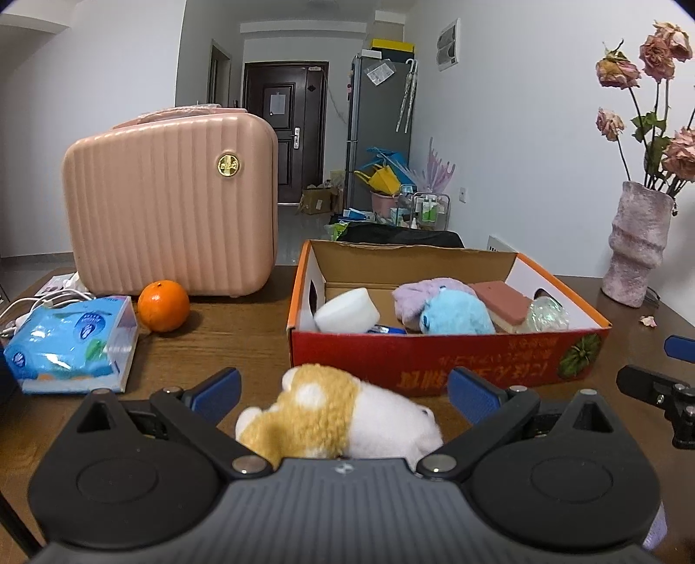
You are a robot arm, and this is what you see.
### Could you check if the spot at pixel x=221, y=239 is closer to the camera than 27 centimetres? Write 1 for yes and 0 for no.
0

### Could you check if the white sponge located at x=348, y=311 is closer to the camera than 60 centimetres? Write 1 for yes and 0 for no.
1

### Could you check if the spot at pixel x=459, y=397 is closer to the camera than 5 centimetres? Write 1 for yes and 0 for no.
0

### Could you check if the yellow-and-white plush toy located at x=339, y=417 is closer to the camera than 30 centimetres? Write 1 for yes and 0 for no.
1

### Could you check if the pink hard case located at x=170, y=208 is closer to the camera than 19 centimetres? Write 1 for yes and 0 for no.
0

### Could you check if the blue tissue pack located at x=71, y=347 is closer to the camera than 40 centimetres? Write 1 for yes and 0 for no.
1

